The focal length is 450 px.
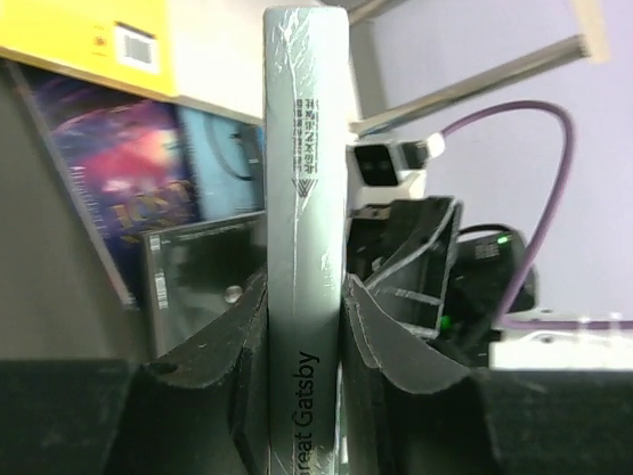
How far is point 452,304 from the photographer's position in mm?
413

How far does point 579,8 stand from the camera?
0.34 meters

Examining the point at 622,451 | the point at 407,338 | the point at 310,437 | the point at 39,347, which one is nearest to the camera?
the point at 622,451

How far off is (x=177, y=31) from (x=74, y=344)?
265mm

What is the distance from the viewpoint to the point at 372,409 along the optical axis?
7.0cm

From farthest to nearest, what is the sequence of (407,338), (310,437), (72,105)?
(72,105)
(310,437)
(407,338)

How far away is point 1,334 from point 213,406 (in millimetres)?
300

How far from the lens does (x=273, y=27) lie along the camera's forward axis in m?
0.10

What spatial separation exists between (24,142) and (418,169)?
305 millimetres

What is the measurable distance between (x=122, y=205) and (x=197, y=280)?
0.09 m

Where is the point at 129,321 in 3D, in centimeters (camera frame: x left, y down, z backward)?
(15.1, 6.8, -35.5)

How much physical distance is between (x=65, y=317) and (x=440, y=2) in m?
0.88

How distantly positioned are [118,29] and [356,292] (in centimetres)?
28.7

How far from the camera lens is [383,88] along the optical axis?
2.841 feet

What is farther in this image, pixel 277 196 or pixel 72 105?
pixel 72 105

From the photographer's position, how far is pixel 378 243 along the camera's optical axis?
0.37m

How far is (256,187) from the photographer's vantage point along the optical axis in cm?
46.1

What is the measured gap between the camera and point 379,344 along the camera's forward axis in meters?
0.09

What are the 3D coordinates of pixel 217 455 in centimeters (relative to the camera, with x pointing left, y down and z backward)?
(1.4, 3.0, -6.2)

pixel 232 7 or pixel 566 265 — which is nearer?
pixel 232 7

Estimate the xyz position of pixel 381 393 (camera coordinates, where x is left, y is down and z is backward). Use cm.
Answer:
(-0.9, 2.1, -6.2)

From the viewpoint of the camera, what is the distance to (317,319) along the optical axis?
11.1 cm

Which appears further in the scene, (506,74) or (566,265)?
(566,265)
